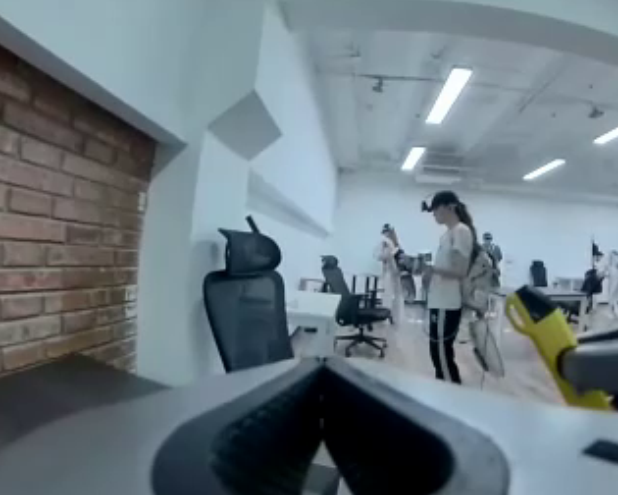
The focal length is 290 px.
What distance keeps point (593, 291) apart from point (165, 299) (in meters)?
5.707

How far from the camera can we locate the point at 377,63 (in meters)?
2.735

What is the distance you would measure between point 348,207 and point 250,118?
366.3 cm

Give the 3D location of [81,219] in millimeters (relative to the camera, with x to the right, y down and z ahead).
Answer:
(-614, -63, 689)

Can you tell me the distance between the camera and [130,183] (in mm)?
858

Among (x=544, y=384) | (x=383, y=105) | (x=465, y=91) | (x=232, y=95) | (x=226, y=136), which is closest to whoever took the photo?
(x=232, y=95)

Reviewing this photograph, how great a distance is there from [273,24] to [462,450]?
133.2cm

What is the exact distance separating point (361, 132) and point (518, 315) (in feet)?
14.963

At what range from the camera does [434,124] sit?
3841 mm

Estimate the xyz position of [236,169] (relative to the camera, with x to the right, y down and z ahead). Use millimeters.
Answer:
(-307, -322, 1193)

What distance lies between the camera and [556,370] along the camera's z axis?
0.519 feet

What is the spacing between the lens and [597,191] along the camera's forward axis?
4216mm

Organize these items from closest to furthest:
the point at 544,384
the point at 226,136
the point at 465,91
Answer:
the point at 226,136
the point at 544,384
the point at 465,91

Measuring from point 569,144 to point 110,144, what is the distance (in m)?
5.334

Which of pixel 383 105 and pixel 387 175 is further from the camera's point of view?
pixel 387 175

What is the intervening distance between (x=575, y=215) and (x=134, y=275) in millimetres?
6008

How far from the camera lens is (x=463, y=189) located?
430.4 cm

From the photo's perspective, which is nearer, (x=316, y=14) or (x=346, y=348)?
(x=316, y=14)

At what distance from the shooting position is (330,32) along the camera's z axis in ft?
7.694

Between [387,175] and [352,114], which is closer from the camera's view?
[352,114]

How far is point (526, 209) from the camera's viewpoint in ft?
13.524

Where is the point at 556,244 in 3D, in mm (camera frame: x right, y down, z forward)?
(4089, 45, 4020)

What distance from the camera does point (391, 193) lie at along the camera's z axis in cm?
449.5
